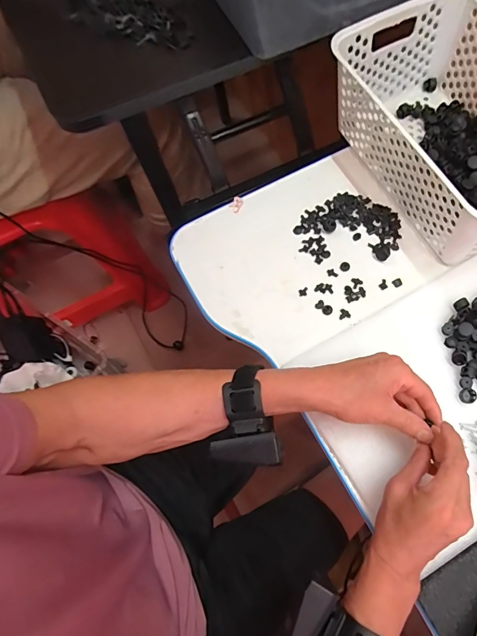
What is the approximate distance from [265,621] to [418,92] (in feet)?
2.555

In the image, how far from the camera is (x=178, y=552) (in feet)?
1.459

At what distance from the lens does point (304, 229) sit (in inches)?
20.78

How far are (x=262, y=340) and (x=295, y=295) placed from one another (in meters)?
0.071

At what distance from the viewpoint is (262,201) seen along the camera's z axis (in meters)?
0.558

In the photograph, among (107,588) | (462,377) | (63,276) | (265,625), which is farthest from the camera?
(63,276)

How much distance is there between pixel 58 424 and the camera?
0.352m

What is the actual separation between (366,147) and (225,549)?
57.0cm

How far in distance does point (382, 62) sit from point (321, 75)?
735 mm

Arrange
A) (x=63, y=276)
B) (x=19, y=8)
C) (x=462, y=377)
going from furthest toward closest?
1. (x=63, y=276)
2. (x=19, y=8)
3. (x=462, y=377)

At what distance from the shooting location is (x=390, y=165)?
0.492 m

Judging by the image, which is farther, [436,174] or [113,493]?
[113,493]

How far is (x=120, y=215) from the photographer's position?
4.088 feet

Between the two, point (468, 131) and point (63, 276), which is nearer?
point (468, 131)

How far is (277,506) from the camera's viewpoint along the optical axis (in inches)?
20.64

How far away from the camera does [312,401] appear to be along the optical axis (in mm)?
356

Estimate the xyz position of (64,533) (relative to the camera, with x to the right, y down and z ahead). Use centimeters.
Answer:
(-13.8, 18.1, 32.8)

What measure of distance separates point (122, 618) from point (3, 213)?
0.749m

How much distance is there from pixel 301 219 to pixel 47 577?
0.460 m

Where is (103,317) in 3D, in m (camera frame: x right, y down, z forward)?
(-0.393, 0.018, 1.307)

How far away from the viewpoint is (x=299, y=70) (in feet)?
3.948

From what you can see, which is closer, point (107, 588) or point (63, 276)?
point (107, 588)

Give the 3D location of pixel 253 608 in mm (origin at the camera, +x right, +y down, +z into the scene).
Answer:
(21, 368, 446)
